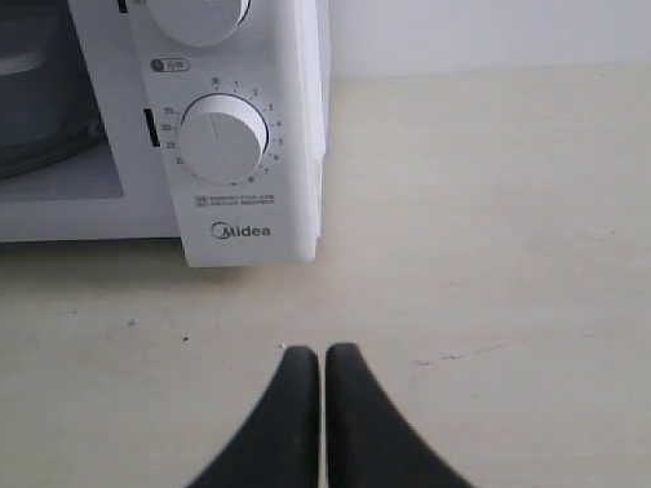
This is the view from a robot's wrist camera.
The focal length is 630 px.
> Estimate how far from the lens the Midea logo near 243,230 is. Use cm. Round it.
38 cm
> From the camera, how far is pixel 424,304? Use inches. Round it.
15 in
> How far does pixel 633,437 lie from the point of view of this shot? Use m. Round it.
0.30 m
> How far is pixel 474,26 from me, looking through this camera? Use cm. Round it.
62 cm
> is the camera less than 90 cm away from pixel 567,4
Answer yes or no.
yes
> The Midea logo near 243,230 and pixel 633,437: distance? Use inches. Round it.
9 in
